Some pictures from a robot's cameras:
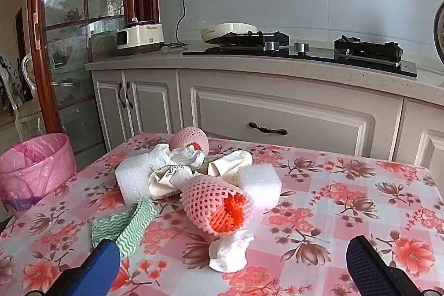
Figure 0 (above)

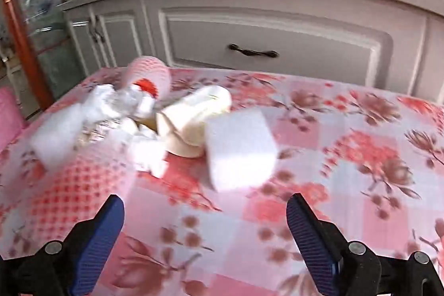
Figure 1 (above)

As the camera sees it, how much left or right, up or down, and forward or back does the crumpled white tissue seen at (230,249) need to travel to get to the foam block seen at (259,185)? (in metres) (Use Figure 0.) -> right by 0.043; up by 0.069; forward by 0.109
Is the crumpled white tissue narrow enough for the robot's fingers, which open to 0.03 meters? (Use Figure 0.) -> No
